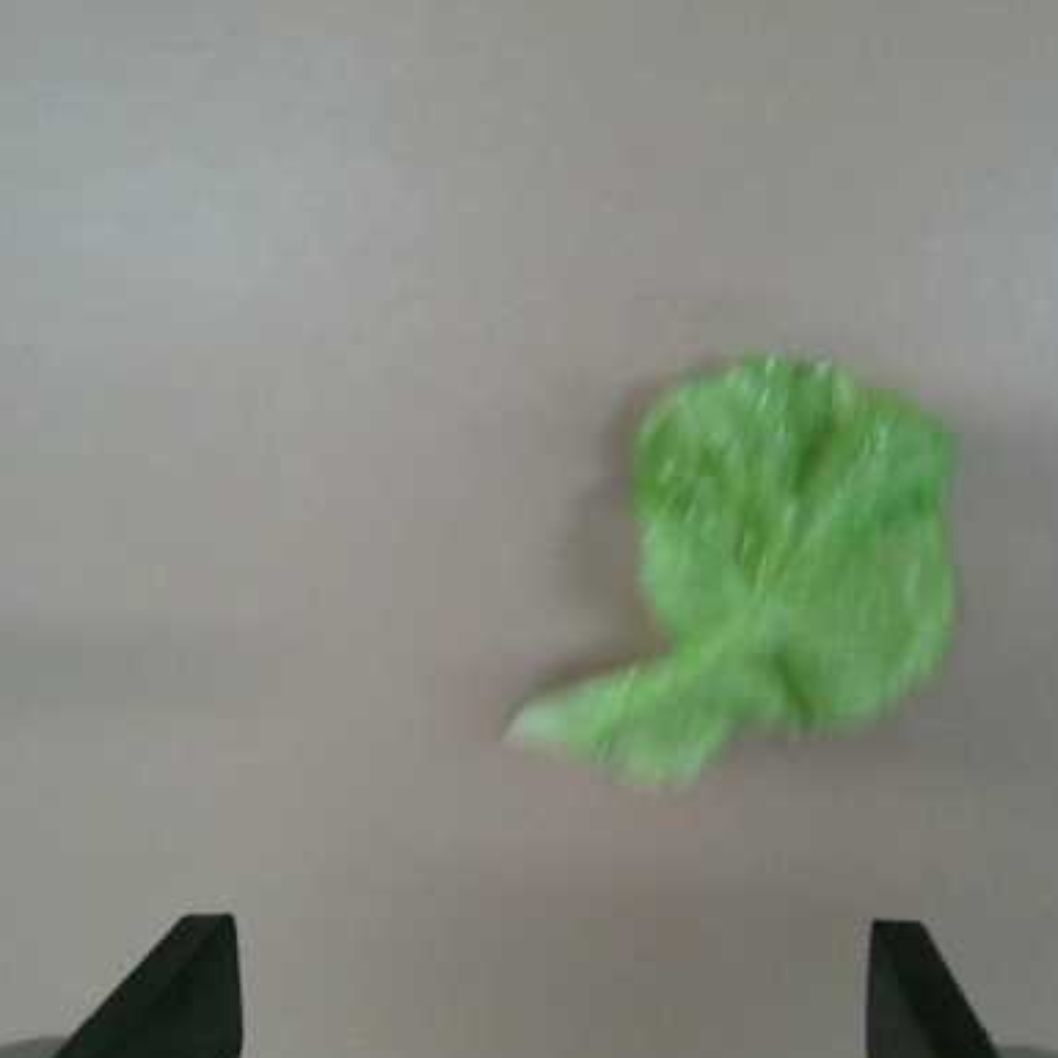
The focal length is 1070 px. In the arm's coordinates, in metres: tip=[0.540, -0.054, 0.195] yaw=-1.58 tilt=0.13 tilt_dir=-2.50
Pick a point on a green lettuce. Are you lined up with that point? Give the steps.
Green lettuce: at (792, 568)
Spot straight below the gripper: (543, 644)
Gap right in the image ≈ 0.084 m
Gap up in the image ≈ 0.026 m
Image right, in the arm's axes = (cos(yaw), sin(yaw)) = (cos(-1.58), sin(-1.58)) = (-0.009, -1.000)
Image up, in the arm's axes = (-sin(yaw), cos(yaw)) = (1.000, -0.009)
Move = gap right * image right + gap up * image up = 0.084 * (-0.009, -1.000) + 0.026 * (1.000, -0.009) = (0.025, -0.084) m
Goal = tip + move = (0.540, -0.054) + (0.025, -0.084) = (0.565, -0.138) m
Length of the move = sqrt(0.025^2 + (-0.084)^2) = 0.088 m
Lined up (within 0.02 m)? 0.088 >= 0.02, so no
